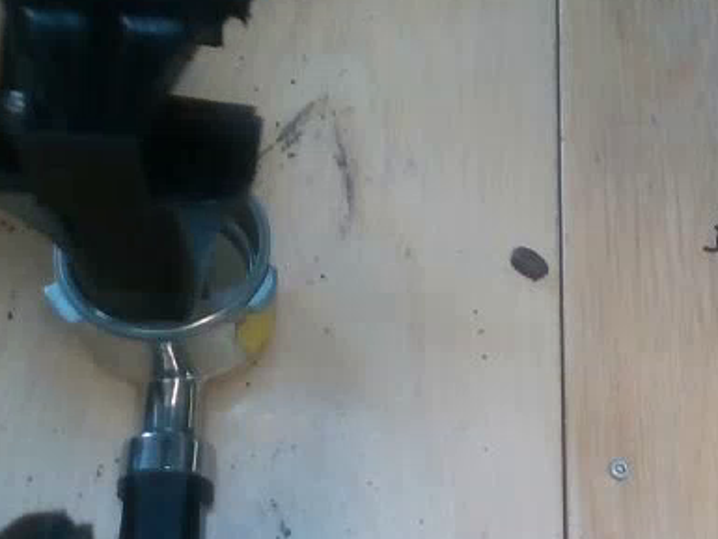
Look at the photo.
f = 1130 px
The spot at [150, 193] vs the spot at [629, 163], which is nearer the lens?
the spot at [150, 193]

Range to the spot at [631, 194]?
37.9 centimeters

How far off is the spot at [144, 388] from whoever took this picture?
33.8 centimeters

Can you tell how far the spot at [454, 508] is from the camera?
32.9 centimeters

how far away is the spot at [403, 400] from the camera in this shot
34.3 centimeters

What depth does the camera see the spot at [467, 284] at?
36.2 centimeters

